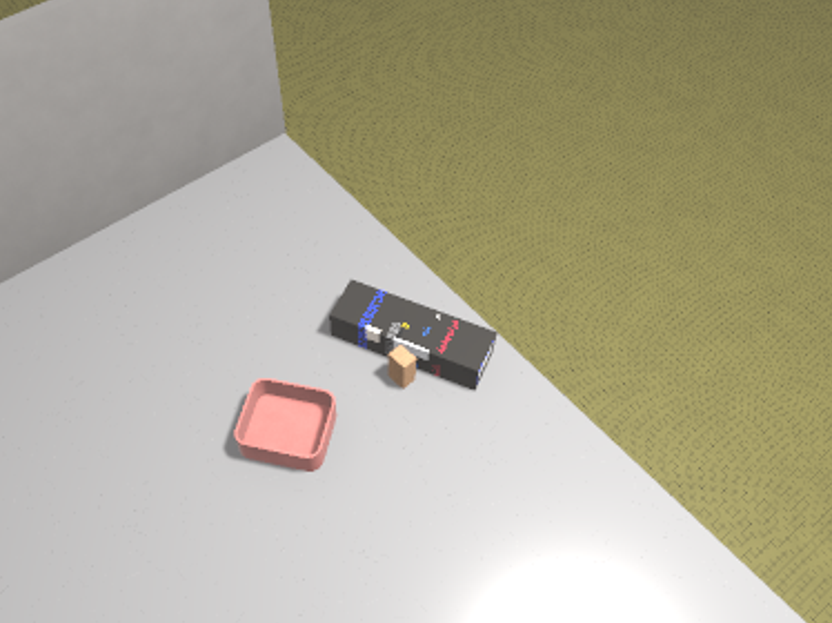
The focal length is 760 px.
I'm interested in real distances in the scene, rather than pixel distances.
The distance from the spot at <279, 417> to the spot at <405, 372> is 18.7 centimetres.
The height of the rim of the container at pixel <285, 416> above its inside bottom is 4.0 centimetres.
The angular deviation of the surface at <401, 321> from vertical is 90°.
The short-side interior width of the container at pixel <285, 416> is 9.8 centimetres.
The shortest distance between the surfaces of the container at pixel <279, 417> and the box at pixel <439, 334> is 10.8 centimetres.
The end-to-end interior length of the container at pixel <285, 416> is 11.2 centimetres.
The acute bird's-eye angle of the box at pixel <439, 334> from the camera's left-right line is 23°.
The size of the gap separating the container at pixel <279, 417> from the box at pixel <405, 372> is 9.4 centimetres.
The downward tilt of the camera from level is 54°.
